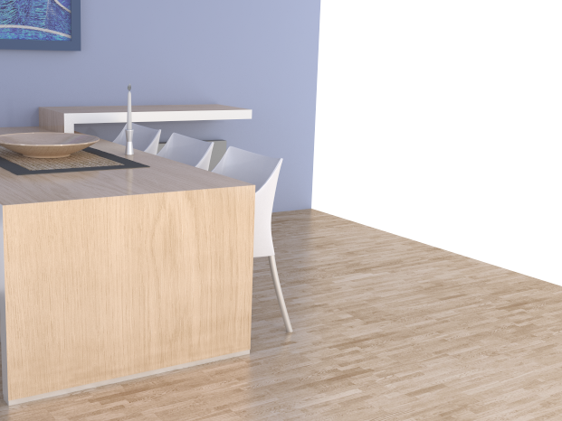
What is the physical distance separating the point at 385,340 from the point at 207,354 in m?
0.83

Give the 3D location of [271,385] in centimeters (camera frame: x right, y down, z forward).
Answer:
(-3, 67, 306)

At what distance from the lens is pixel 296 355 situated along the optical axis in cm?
337

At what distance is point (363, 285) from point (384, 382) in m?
1.29

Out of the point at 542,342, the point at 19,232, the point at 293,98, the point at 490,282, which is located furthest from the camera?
the point at 293,98

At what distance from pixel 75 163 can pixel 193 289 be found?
0.90 meters

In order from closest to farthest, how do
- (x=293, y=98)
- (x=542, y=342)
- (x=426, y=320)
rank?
1. (x=542, y=342)
2. (x=426, y=320)
3. (x=293, y=98)

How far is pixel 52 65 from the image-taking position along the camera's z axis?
197 inches

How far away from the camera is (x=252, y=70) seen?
5841 millimetres

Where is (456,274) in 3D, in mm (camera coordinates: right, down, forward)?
(1016, 369, 4678)

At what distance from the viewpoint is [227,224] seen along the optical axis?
3.18 m

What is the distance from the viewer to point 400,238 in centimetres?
549

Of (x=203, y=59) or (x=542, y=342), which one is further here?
(x=203, y=59)

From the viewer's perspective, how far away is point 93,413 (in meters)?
2.77

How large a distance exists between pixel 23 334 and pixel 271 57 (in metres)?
3.60

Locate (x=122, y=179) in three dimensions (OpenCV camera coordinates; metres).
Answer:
(-0.64, -0.13, 3.23)

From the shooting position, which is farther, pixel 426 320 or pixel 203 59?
pixel 203 59

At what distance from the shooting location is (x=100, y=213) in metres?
2.86

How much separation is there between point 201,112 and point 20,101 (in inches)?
44.2

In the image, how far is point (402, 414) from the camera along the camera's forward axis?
2.87 metres

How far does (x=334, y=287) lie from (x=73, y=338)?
177 cm

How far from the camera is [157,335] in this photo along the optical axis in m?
3.09

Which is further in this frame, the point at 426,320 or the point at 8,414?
the point at 426,320
